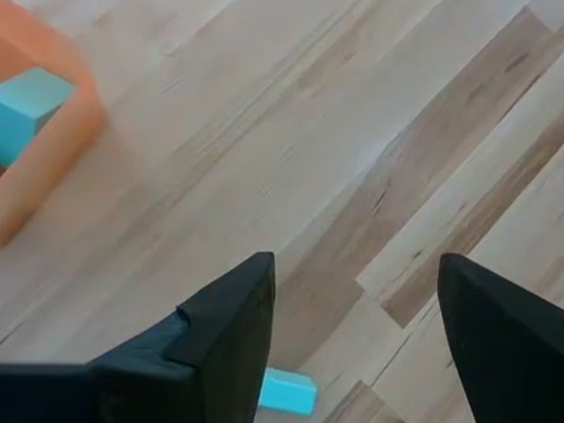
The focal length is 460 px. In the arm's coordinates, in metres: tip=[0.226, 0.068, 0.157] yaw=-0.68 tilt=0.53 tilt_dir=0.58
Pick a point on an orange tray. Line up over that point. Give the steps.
Orange tray: pixel (34, 178)
Going straight down, the gripper lands at: (289, 271)
Gap right in the picture: about -0.135 m
Gap up in the picture: about 0.048 m
Picture right, in the arm's axes = (cos(yaw), sin(yaw)) = (cos(-0.68), sin(-0.68)) = (0.778, -0.629)
Picture up, in the arm's axes = (-sin(yaw), cos(yaw)) = (0.629, 0.778)
Move = gap right * picture right + gap up * picture up = -0.135 * (0.778, -0.629) + 0.048 * (0.629, 0.778) = (-0.075, 0.122) m
New position = tip + move = (0.226, 0.068) + (-0.075, 0.122) = (0.151, 0.190) m
Distance to move = sqrt((-0.075)^2 + 0.122^2) = 0.143 m
Lined up before the move (within 0.02 m)? 0.143 >= 0.02, so no
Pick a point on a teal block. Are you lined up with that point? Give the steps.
Teal block: pixel (288, 393)
Going straight down, the gripper lands at: (289, 271)
Gap right in the picture: about -0.003 m
Gap up in the picture: about -0.064 m
Picture right, in the arm's axes = (cos(yaw), sin(yaw)) = (cos(-0.68), sin(-0.68)) = (0.778, -0.629)
Picture up, in the arm's axes = (-sin(yaw), cos(yaw)) = (0.629, 0.778)
Move = gap right * picture right + gap up * picture up = -0.003 * (0.778, -0.629) + (-0.064) * (0.629, 0.778) = (-0.043, -0.048) m
New position = tip + move = (0.226, 0.068) + (-0.043, -0.048) = (0.183, 0.020) m
Distance to move = sqrt((-0.043)^2 + (-0.048)^2) = 0.064 m
Lined up (within 0.02 m)? 0.064 >= 0.02, so no
